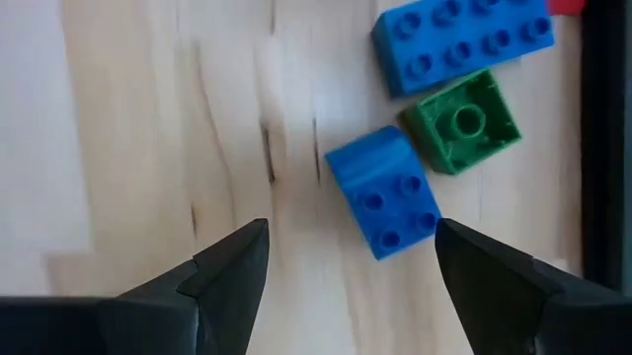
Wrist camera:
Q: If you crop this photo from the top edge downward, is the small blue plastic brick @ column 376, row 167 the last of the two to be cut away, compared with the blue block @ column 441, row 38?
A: yes
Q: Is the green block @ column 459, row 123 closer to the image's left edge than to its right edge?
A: no
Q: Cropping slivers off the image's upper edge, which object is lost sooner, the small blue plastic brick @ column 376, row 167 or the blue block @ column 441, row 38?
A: the blue block
